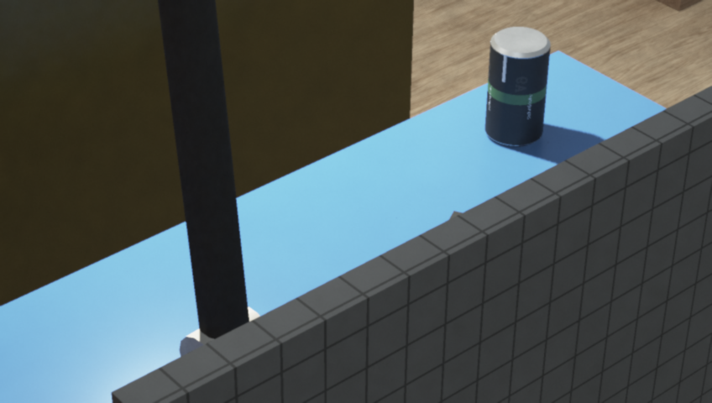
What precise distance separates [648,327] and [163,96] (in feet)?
3.969

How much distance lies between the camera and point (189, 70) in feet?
4.099

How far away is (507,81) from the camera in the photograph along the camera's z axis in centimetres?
181.9

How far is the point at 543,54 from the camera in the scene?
1.807 metres

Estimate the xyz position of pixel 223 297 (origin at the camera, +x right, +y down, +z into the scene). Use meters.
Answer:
(-0.108, 0.079, 1.359)

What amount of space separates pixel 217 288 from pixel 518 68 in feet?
1.898

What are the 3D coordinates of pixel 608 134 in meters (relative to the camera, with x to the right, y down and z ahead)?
(0.288, -0.076, 1.892)

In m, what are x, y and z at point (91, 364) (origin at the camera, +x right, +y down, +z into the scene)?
(-0.249, 0.153, 1.558)

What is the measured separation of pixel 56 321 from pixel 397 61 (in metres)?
0.824

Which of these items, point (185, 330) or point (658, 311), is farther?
point (185, 330)

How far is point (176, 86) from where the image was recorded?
126.2cm

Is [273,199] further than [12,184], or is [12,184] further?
[12,184]

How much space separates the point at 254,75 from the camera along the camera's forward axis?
211.7 centimetres

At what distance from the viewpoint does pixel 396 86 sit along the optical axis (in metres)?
2.312

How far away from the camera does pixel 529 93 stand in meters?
1.826

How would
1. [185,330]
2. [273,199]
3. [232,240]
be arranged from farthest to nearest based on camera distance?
[273,199] > [185,330] > [232,240]

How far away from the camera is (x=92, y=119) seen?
197.0 centimetres

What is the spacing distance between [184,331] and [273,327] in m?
0.907

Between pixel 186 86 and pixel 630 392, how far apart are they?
0.479 m

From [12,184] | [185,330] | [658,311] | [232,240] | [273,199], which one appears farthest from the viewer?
[12,184]

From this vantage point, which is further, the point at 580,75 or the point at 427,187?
the point at 580,75

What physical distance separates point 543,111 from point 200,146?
0.667 metres

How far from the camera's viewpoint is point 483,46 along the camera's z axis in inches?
151.53
